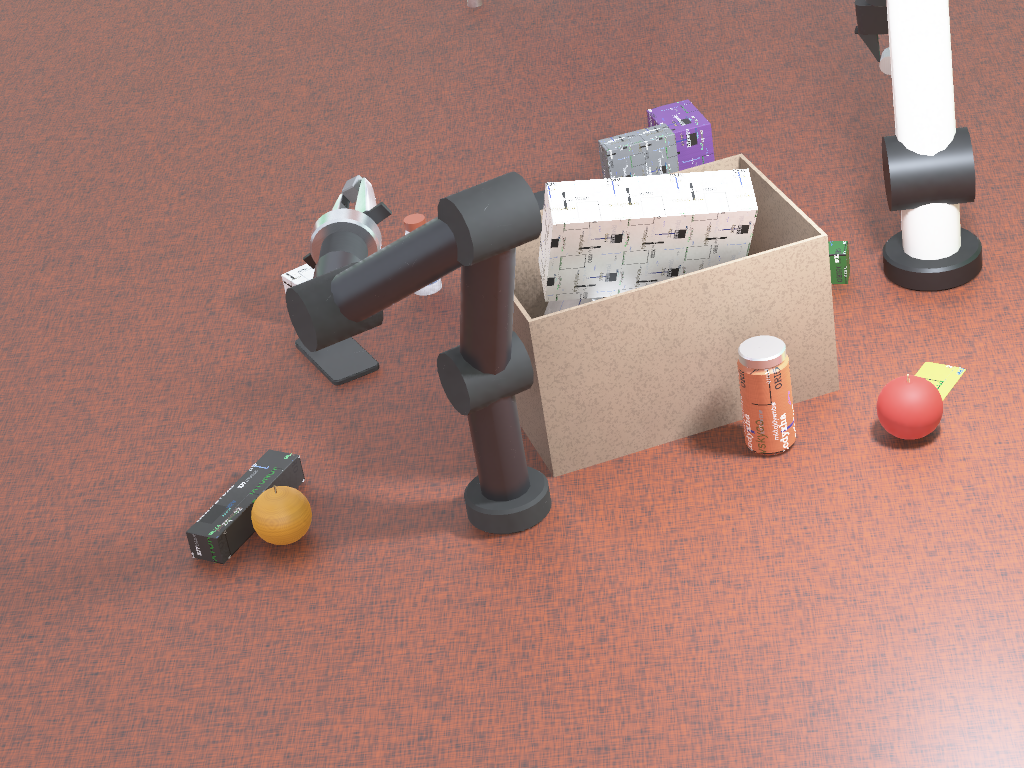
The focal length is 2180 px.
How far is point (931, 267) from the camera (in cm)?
287.2
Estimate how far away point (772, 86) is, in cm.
349.9
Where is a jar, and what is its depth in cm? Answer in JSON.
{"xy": [766, 395], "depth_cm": 256.8}
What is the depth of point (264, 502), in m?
2.578
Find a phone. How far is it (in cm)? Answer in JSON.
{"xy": [341, 361], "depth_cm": 293.9}
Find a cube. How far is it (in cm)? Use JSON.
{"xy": [352, 188], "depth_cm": 263.5}
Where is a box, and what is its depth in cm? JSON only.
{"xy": [641, 230], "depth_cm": 255.9}
